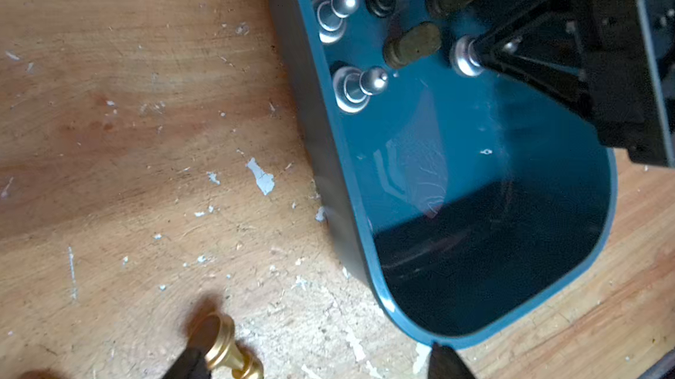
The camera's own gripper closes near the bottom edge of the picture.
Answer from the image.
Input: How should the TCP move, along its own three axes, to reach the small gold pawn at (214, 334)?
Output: The gripper should go 4.4 cm left, 6.3 cm down and 5.8 cm forward.
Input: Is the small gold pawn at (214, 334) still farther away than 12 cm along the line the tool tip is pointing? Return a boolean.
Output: false
